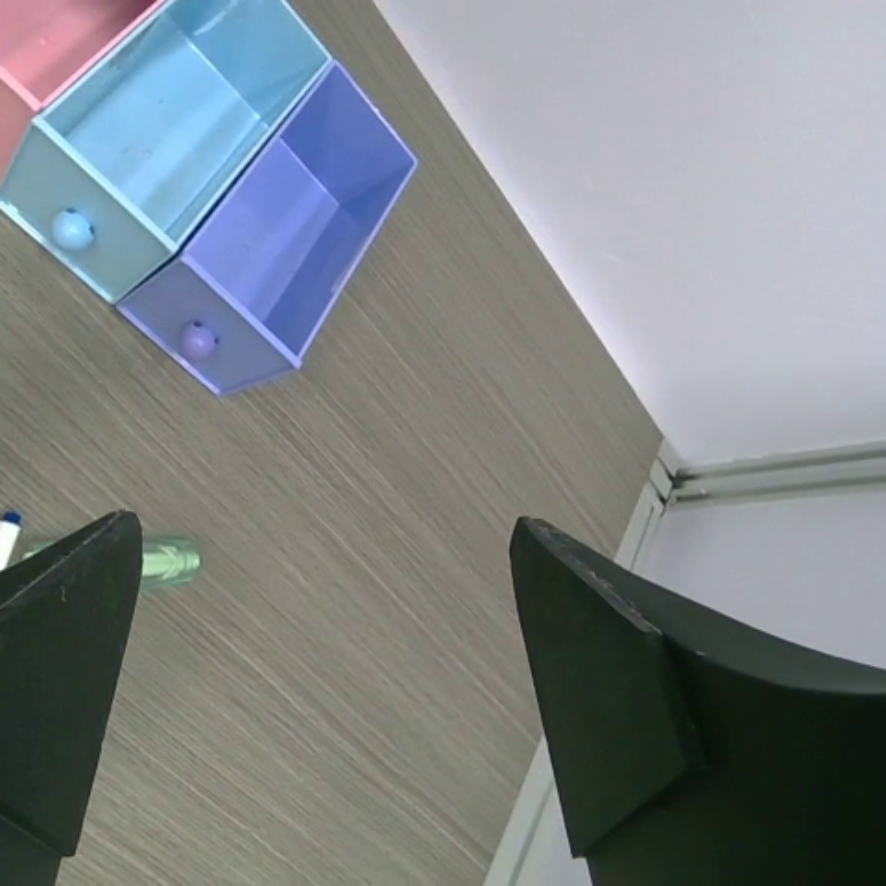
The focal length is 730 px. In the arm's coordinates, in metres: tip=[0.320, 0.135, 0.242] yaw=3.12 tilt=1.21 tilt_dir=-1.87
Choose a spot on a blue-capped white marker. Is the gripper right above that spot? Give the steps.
Blue-capped white marker: pixel (4, 539)
Spot straight below the gripper: (35, 579)
Gap right in the picture ≈ -0.016 m
Gap up in the picture ≈ 0.016 m
Picture right, in the arm's axes = (cos(yaw), sin(yaw)) = (cos(3.12), sin(3.12)) = (-1.000, 0.022)
Picture up, in the arm's axes = (-sin(yaw), cos(yaw)) = (-0.022, -1.000)
Move = gap right × picture right + gap up × picture up = -0.016 × (-1.000, 0.022) + 0.016 × (-0.022, -1.000) = (0.016, -0.016) m
New position = tip + move = (0.320, 0.135) + (0.016, -0.016) = (0.336, 0.119) m
Length of the move = √(0.016² + (-0.016)²) = 0.023 m
Lined up (within 0.02 m)? 0.023 ≥ 0.02, so no
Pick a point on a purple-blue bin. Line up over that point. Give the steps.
Purple-blue bin: pixel (237, 305)
Spot straight below the gripper: (35, 579)
Gap right in the picture ≈ 0.054 m
Gap up in the picture ≈ 0.119 m
Picture right, in the arm's axes = (cos(yaw), sin(yaw)) = (cos(3.12), sin(3.12)) = (-1.000, 0.022)
Picture up, in the arm's axes = (-sin(yaw), cos(yaw)) = (-0.022, -1.000)
Move = gap right × picture right + gap up × picture up = 0.054 × (-1.000, 0.022) + 0.119 × (-0.022, -1.000) = (-0.057, -0.118) m
New position = tip + move = (0.320, 0.135) + (-0.057, -0.118) = (0.263, 0.017) m
Length of the move = √((-0.057)² + (-0.118)²) = 0.131 m
Lined up already (within 0.02 m)? 0.131 ≥ 0.02, so no
